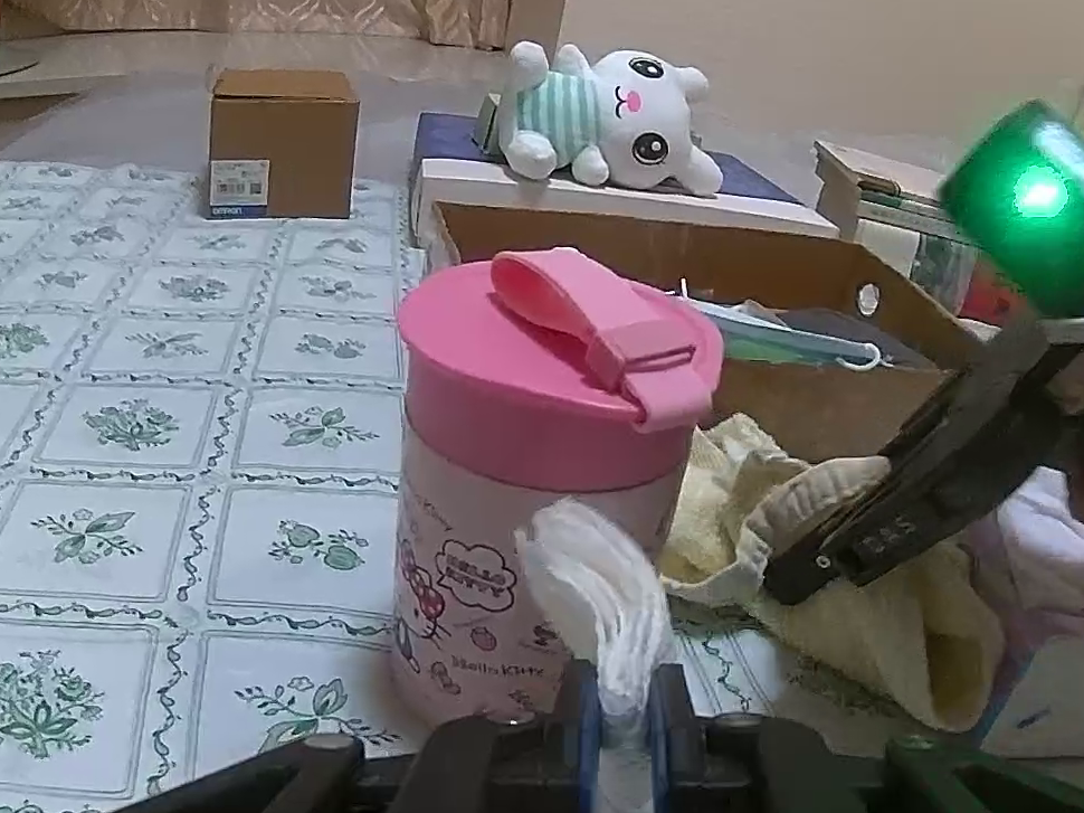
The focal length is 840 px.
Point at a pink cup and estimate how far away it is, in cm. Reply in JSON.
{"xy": [554, 377], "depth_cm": 19.6}
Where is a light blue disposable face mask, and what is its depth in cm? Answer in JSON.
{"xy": [753, 337], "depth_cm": 45.0}
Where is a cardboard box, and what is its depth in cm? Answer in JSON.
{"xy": [282, 125], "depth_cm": 57.4}
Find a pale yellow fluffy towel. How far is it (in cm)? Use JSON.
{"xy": [915, 635], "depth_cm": 28.4}
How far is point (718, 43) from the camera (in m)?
1.418
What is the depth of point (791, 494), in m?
0.314
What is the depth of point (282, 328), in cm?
45.7
